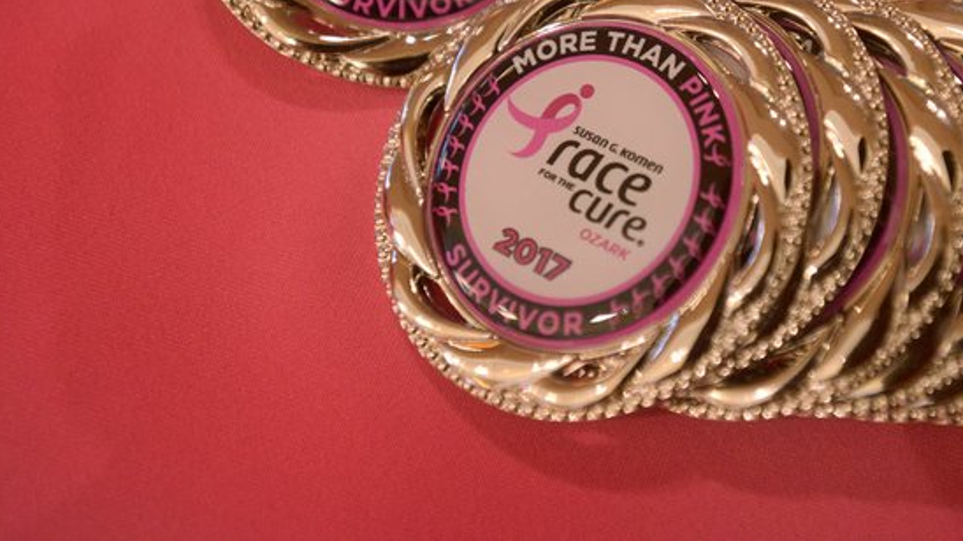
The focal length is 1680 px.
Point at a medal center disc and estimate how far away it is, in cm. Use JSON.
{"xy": [586, 185], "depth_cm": 25.3}
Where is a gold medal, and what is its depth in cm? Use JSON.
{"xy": [835, 169], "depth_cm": 24.5}
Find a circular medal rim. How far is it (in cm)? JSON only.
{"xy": [294, 9], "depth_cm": 28.6}
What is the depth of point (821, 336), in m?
0.245
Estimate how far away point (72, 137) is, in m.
0.287
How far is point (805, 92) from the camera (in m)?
0.251
